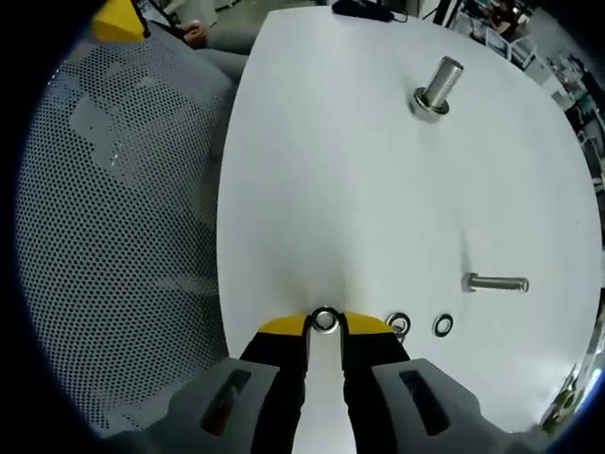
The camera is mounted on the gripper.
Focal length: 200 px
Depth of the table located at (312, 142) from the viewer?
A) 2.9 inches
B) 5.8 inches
B
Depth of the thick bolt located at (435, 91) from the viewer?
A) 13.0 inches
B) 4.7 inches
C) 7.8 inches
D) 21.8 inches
B
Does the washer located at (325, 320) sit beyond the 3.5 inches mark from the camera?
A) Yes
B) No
A
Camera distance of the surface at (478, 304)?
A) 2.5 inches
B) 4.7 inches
B
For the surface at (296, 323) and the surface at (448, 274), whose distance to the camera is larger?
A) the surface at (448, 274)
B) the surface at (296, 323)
A
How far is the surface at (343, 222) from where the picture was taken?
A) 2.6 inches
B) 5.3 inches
B
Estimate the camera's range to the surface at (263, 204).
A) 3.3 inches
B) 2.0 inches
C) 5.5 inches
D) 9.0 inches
C
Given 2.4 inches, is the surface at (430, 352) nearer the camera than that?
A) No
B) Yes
A
